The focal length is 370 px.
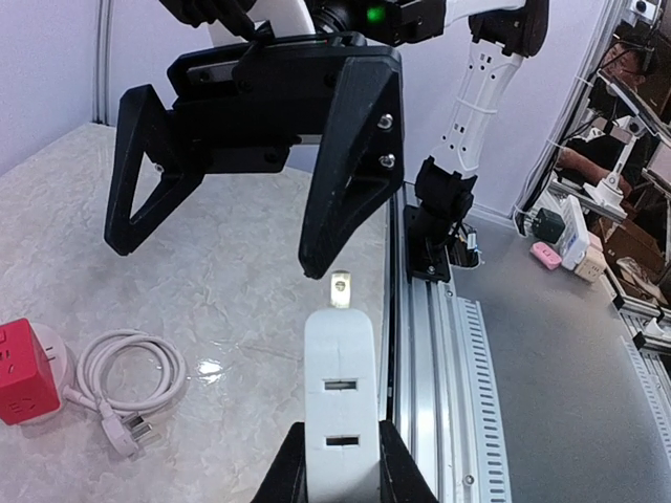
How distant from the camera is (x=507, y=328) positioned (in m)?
0.50

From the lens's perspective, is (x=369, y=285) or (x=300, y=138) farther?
(x=369, y=285)

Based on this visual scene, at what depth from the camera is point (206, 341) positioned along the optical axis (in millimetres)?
368

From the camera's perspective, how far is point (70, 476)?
8.42 inches

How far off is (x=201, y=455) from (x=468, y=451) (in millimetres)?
262

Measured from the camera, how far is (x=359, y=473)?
7.0 cm

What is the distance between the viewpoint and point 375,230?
0.62 metres

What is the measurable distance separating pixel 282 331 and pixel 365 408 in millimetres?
341

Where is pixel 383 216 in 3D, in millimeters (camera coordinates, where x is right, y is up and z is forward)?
(83, 64, 654)

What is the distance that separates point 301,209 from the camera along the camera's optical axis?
1.998 feet

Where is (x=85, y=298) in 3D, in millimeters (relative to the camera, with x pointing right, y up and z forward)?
(-290, -53, 358)

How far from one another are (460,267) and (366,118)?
510mm

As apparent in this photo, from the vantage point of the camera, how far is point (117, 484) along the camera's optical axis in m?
0.23

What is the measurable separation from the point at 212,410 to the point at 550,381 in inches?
16.91

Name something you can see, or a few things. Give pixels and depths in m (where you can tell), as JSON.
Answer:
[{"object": "coiled white cord", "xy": [127, 368]}, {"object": "aluminium rail", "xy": [440, 346], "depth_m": 0.443}, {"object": "red socket cube", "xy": [25, 368], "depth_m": 0.197}, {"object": "white plug", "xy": [123, 432], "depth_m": 0.237}]

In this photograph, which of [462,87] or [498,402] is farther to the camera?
[462,87]

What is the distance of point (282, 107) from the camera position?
0.16m

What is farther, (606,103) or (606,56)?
(606,103)
